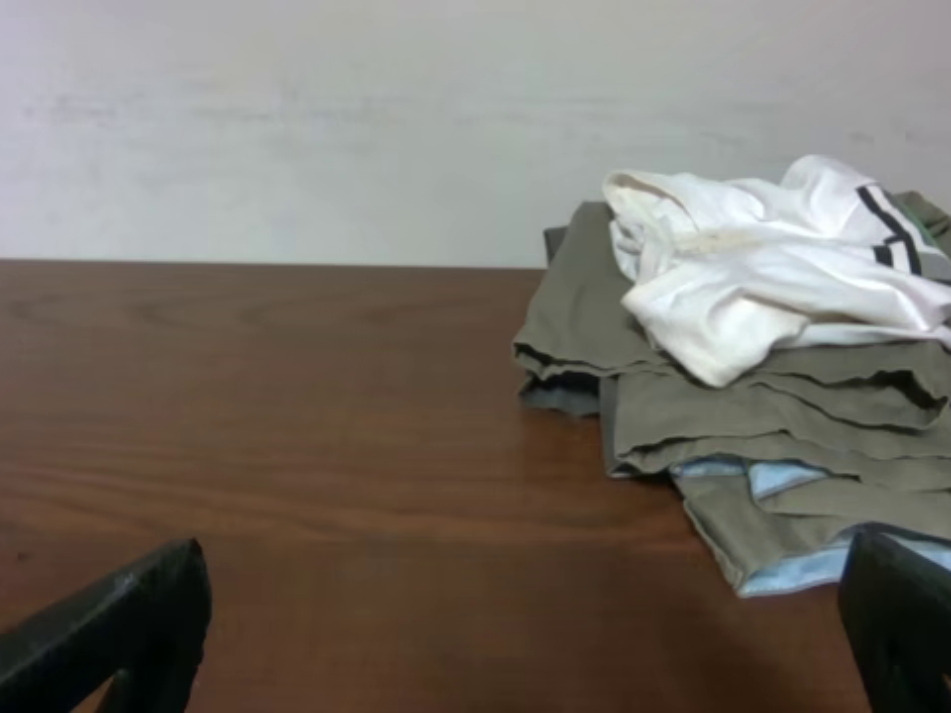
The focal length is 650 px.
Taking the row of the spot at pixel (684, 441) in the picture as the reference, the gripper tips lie below it.
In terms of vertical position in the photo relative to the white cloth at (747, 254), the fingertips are further down.
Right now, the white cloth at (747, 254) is 0.319 m from the gripper tips.
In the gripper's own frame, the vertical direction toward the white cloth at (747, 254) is down.
